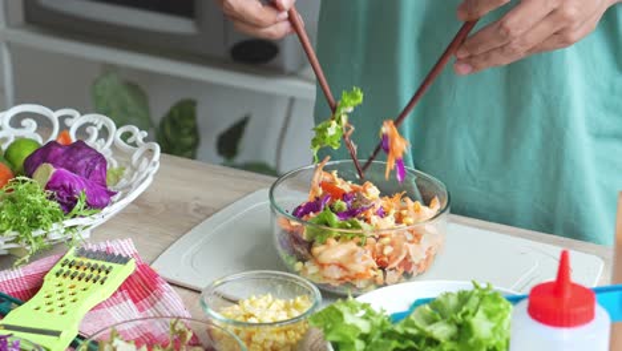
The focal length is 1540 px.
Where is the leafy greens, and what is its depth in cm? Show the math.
Location: (335, 122)
Opposite edges: (314, 158), (359, 88)
Span in the image = sqrt((359 - 314)^2 + (158 - 88)^2) = 83 px
Real span: about 9.4 cm
Depth = focal length * real span / span in the image = 1540 * 9.4 / 83 = 174.4 cm
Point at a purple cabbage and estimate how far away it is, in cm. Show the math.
Location: (69, 160)
Opposite edges: (29, 156), (106, 165)
Span in the image = sqrt((106 - 29)^2 + (165 - 156)^2) = 78 px
Real span: about 9.3 cm
Depth = focal length * real span / span in the image = 1540 * 9.3 / 78 = 183.6 cm
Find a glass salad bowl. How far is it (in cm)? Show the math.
Location: (358, 225)
Opposite edges: (273, 224), (445, 228)
Span in the image = sqrt((445 - 273)^2 + (228 - 224)^2) = 172 px
Real span: about 19.1 cm
Depth = focal length * real span / span in the image = 1540 * 19.1 / 172 = 171.0 cm
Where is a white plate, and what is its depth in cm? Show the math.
Location: (414, 293)
Opposite edges: (358, 299), (515, 291)
Span in the image = sqrt((515 - 358)^2 + (299 - 291)^2) = 157 px
Real span: about 16.0 cm
Depth = focal length * real span / span in the image = 1540 * 16.0 / 157 = 156.9 cm
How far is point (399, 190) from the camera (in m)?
1.857
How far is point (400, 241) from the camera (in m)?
1.675
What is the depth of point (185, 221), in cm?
189.9
